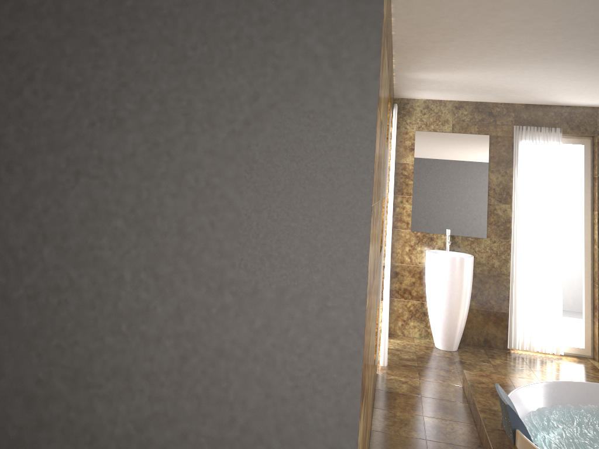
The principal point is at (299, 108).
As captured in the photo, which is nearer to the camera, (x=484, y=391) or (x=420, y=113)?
(x=484, y=391)

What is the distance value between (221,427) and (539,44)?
285 centimetres

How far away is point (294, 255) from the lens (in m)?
1.80

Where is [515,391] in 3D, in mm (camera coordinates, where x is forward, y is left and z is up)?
(3423, -1464, -1918)

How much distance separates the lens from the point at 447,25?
3069mm

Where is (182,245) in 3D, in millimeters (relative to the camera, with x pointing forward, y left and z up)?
(1883, 435, -510)

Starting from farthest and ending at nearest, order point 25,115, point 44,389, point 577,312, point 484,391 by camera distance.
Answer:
point 577,312 > point 484,391 > point 25,115 > point 44,389

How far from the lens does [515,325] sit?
4999 millimetres

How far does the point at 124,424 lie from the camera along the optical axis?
182 centimetres

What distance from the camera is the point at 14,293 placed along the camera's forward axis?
1980 mm

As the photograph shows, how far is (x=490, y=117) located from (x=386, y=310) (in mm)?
2360

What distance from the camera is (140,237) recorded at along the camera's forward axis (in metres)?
1.92

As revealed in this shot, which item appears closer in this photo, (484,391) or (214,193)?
(214,193)

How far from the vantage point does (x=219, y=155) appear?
6.27ft

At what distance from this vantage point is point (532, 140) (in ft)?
17.3

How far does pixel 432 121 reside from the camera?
552 centimetres

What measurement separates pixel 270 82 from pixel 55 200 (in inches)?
38.7

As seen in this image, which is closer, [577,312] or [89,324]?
[89,324]

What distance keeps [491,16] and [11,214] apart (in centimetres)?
257

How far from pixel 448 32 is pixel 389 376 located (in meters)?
2.79

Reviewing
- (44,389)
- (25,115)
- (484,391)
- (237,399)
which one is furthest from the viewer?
(484,391)

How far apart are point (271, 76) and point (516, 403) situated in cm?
295

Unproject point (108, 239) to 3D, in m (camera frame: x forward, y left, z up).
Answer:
(1.94, 0.73, -0.51)
